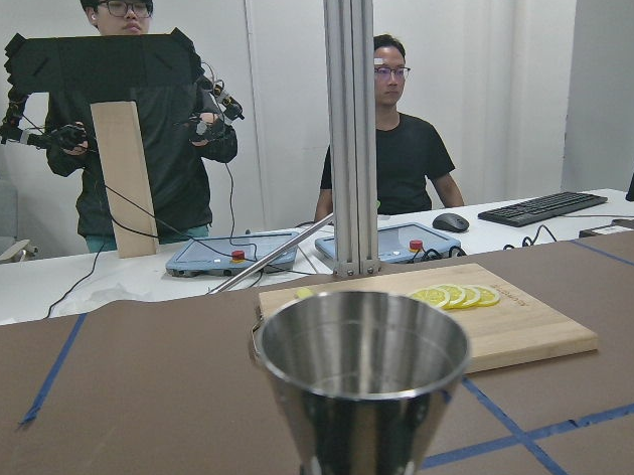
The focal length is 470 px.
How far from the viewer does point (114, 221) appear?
1.21m

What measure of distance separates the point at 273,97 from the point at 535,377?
89.68 inches

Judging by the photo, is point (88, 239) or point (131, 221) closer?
point (131, 221)

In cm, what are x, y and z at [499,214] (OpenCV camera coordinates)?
(53.2, -6.6, 136.3)

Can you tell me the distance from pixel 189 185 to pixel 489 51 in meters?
1.88

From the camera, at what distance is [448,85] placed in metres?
2.75

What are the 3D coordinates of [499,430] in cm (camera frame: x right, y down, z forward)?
(14.9, 15.7, 38.0)

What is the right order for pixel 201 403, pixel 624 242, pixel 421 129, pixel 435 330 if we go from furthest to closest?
pixel 421 129, pixel 624 242, pixel 201 403, pixel 435 330

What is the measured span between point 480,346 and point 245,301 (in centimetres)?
32.7

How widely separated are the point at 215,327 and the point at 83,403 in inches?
6.90

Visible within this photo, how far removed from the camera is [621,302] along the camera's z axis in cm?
58.9

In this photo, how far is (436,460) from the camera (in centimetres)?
35.4

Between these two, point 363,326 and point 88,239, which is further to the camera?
point 88,239

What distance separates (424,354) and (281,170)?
8.251 ft

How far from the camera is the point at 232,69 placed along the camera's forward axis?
7.912ft

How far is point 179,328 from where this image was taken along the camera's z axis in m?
0.59

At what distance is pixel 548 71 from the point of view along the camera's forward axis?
2.30 m

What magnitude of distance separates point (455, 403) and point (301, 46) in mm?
2360

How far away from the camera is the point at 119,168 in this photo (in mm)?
1181

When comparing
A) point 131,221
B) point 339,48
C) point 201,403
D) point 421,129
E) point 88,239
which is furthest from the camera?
point 421,129

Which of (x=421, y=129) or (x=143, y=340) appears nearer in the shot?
(x=143, y=340)

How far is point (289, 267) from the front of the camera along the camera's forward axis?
42.09 inches

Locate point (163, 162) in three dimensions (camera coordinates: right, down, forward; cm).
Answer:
(-49.9, -24.4, 152.2)
